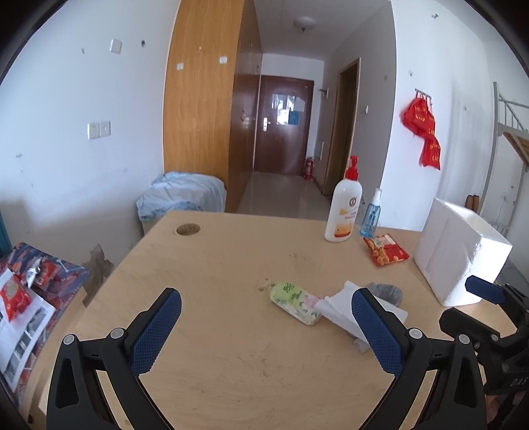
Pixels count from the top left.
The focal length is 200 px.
Along the camera's left-right direction, which way would the small blue spray bottle at (370, 223) have to move to get farther from the green-patterned soft packet at (285, 294): right or left? -> Right
If you cut the photo vertically between the small blue spray bottle at (370, 223) and the green-patterned soft packet at (285, 294), would the green-patterned soft packet at (285, 294) be on the left-hand piece? -> Yes
In photo terms, if a rope tied to the red snack packet at (386, 253) is pulled leftwards, does the red snack packet at (386, 253) move away from the centre or toward the centre? -> Toward the centre
If this photo were rotated 180 degrees, which would then sit nearer the bottom edge, the small blue spray bottle at (370, 223) or the green-patterned soft packet at (285, 294)? -> The small blue spray bottle
Compared with panning right, does panning the camera left carry less or more chance of the red snack packet at (386, 253) blocking the middle of the view? -> Less
